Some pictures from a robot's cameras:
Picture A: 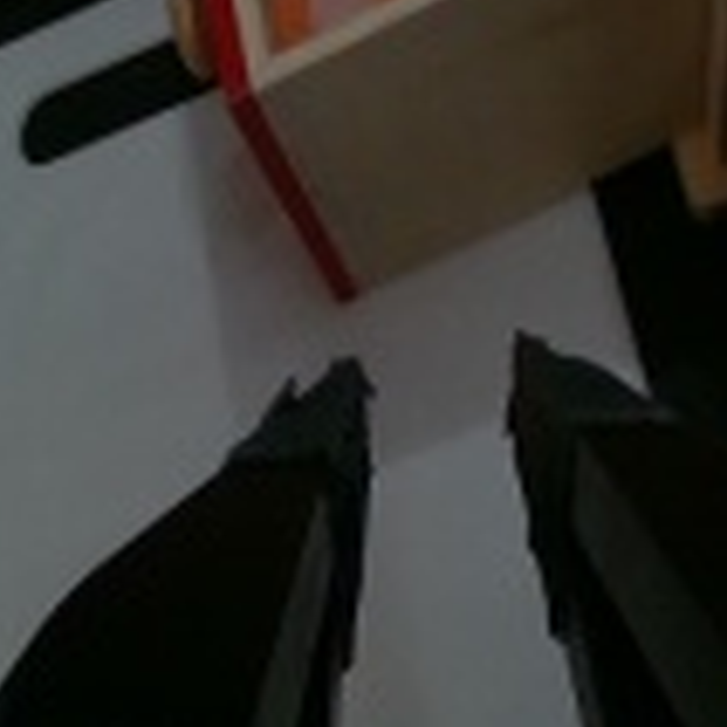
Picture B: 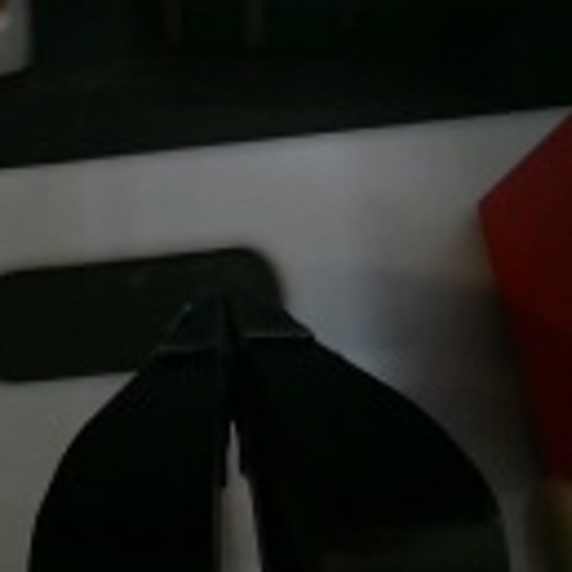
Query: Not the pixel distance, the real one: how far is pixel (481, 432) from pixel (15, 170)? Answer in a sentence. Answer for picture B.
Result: Taking depth into account, pixel (481, 432) and pixel (15, 170) are 13.1 centimetres apart.
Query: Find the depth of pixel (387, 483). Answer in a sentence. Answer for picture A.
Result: From the lens, pixel (387, 483) is about 29.7 centimetres away.
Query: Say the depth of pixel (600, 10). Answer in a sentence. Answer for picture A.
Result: The estimated depth of pixel (600, 10) from the camera is 24.9 centimetres.
